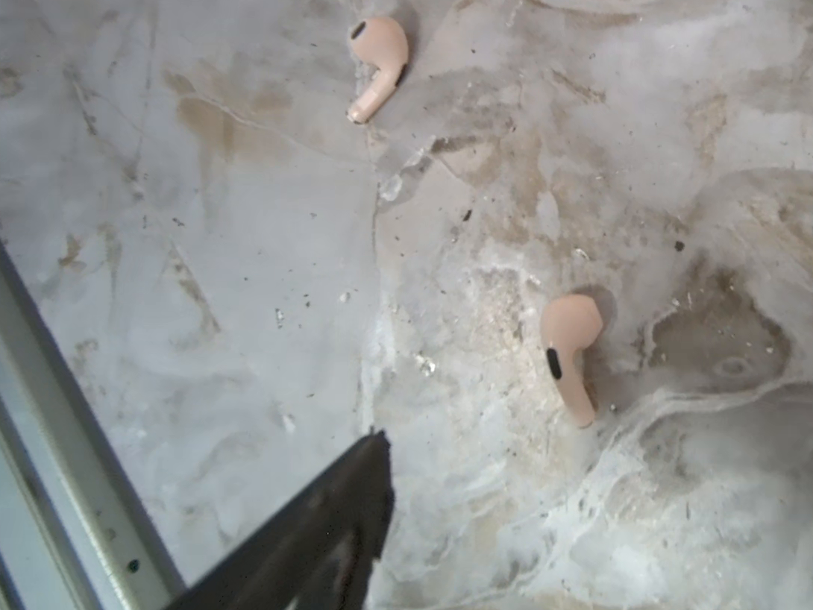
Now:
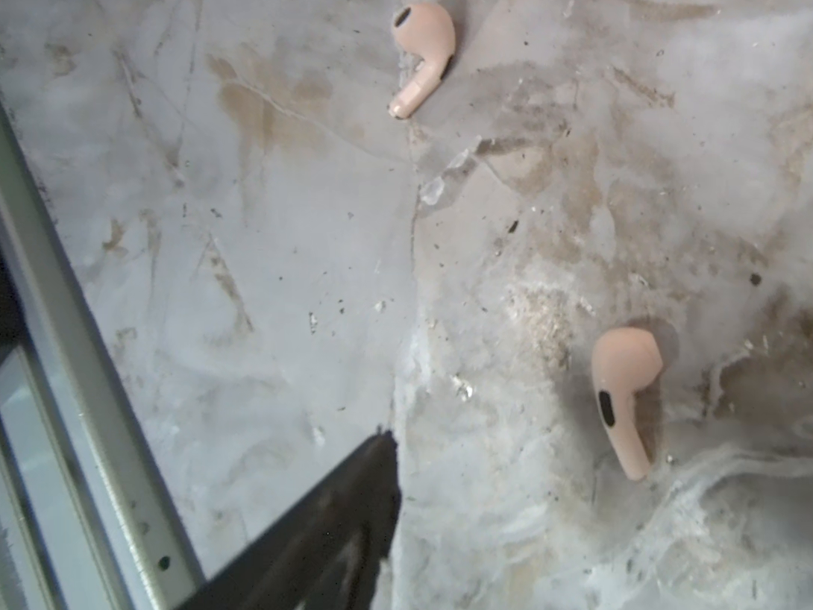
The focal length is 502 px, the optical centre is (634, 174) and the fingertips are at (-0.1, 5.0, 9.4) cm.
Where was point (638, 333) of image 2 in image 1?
[581, 300]
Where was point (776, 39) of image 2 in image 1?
[689, 41]
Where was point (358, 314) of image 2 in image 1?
[323, 306]
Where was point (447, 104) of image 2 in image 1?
[403, 108]
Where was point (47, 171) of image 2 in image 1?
out of view
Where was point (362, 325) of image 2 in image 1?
[327, 316]
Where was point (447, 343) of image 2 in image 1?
[410, 325]
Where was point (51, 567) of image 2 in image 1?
[11, 584]
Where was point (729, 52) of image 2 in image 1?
[650, 53]
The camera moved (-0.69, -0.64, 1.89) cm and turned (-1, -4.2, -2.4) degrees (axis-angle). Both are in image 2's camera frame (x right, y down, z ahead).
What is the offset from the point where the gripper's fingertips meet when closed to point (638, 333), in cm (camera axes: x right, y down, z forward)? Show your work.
In image 1: (581, 300)
Lens distortion: small
Corrected for the turn = (581, 300) rotated by (1, 4.2, 2.4) degrees = (613, 289)
Disparity in y = 289 - 333 = -44 px
Pixels from centre = 289 - 174 = 115 px
Depth = (focal length · move down - pixels from centre · move ahead) / disparity = (502 · (-0.64) - 115 · 1.89) / (-44) = (-321.28 - 217.35) / (-44) = -538.63 / (-44) = 12.2 cm
Right of the camera ≈ 0.1 cm
Down from the camera ≈ 3.6 cm
From the fingertips = (right, down, depth) - fingertips = (0.1, 3.6, 12.2) - (-0.1, 5.0, 9.4) = (0.2, -1.4, 2.8) cm
Would closing now pinch that exact spot? no
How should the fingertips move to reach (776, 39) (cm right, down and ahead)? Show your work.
In image 1: (689, 41)
Lens distortion: small
Corrected for the turn = (689, 41) rotated by (1, 4.2, 2.4) degrees = (733, 33)
Disparity in x = 733 - 776 = -43 px
Pixels from centre = 733 - 634 = 99 px
Depth = (focal length · move right - pixels from centre · move ahead) / disparity = (502 · (-0.69) - 99 · 1.89) / (-43) = (-346.38 - 187.11) / (-43) = -533.49 / (-43) = 12.4 cm
Right of the camera ≈ 3.5 cm
Down from the camera ≈ -3.1 cm
From the fingertips = (right, down, depth) - fingertips = (3.5, -3.1, 12.4) - (-0.1, 5.0, 9.4) = (3.6, -8.1, 3.0) cm
Would closing now pinch that exact spot? no
